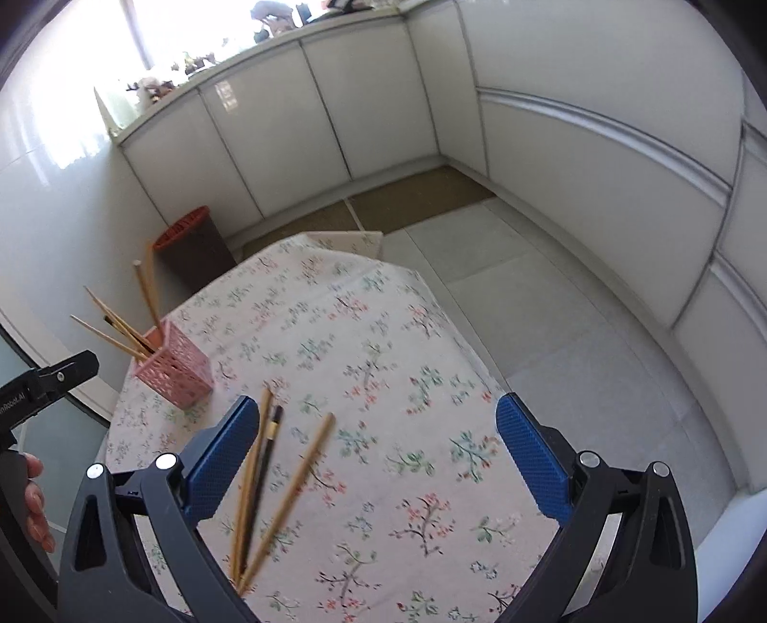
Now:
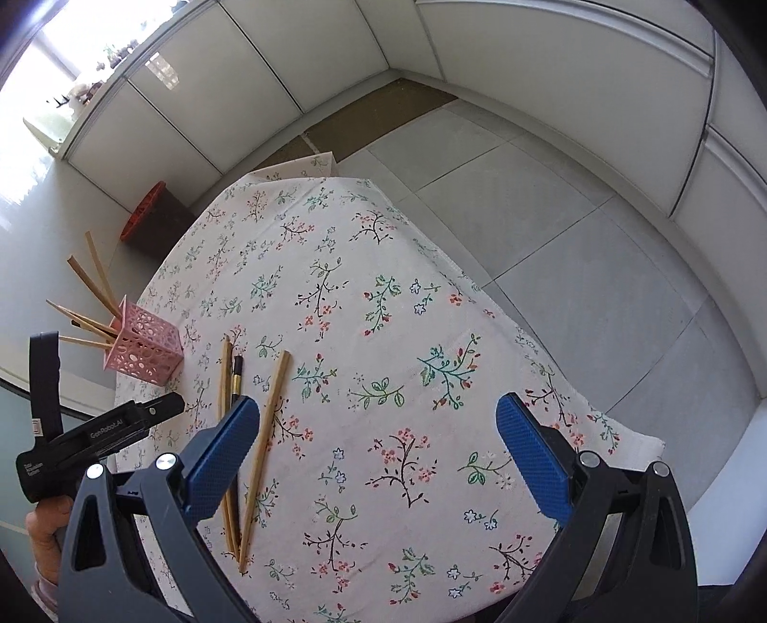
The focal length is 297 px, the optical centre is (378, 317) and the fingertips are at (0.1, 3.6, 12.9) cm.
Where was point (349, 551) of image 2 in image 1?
[362, 591]
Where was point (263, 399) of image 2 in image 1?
[300, 450]
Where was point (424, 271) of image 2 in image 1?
[463, 369]
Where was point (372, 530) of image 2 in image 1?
[388, 574]
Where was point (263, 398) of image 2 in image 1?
[300, 450]
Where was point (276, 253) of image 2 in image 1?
[329, 322]
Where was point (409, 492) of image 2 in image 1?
[427, 544]
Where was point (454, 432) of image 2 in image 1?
[471, 500]
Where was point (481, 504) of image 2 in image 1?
[486, 558]
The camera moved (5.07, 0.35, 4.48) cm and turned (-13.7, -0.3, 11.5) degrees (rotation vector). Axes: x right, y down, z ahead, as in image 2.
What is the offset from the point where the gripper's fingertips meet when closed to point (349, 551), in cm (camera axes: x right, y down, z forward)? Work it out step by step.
Same point in image 1: (362, 591)
Lens distortion: too large to triangulate
Depth by eye ≈ 17.1 cm
Right of the camera ≈ -2.2 cm
Down from the camera ≈ 17.8 cm
From the fingertips = (right, down, depth) − fingertips = (-2.2, 17.8, 17.1) − (0.1, 3.6, 12.9) = (-2.3, 14.2, 4.2) cm
Between the fingers? no
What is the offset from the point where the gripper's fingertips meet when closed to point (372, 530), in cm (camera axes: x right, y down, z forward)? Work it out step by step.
Same point in image 1: (388, 574)
Lens distortion: too large to triangulate
Depth by eye ≈ 17.3 cm
Right of the camera ≈ -0.5 cm
Down from the camera ≈ 15.4 cm
From the fingertips = (right, down, depth) − fingertips = (-0.5, 15.4, 17.3) − (0.1, 3.6, 12.9) = (-0.6, 11.8, 4.4) cm
Between the fingers? no
